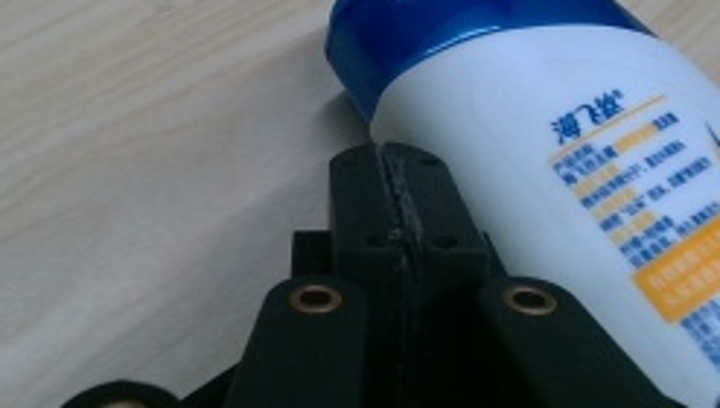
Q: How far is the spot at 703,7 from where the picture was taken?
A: 6.1 in
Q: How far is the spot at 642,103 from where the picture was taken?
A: 4.1 in
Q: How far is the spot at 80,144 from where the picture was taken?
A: 4.9 in
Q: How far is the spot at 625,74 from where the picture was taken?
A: 4.2 in
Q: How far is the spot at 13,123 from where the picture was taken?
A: 4.9 in
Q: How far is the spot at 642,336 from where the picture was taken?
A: 3.7 in
